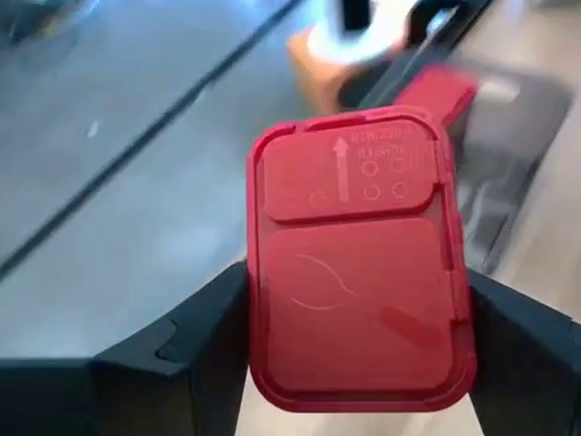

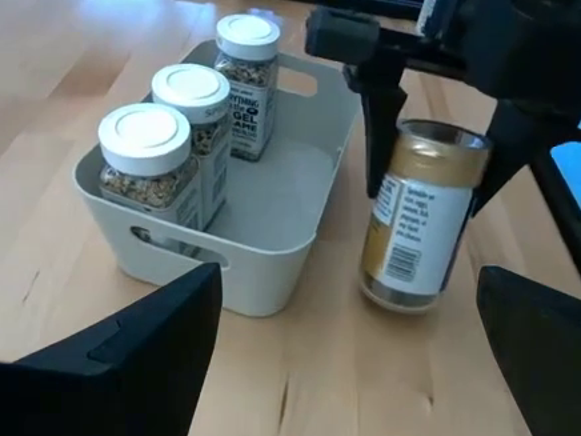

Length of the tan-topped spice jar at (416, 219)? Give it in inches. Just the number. 4.5
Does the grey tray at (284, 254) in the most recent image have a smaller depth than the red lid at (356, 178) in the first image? no
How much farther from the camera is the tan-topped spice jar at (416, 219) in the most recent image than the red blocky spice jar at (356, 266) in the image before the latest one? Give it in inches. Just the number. 5.8
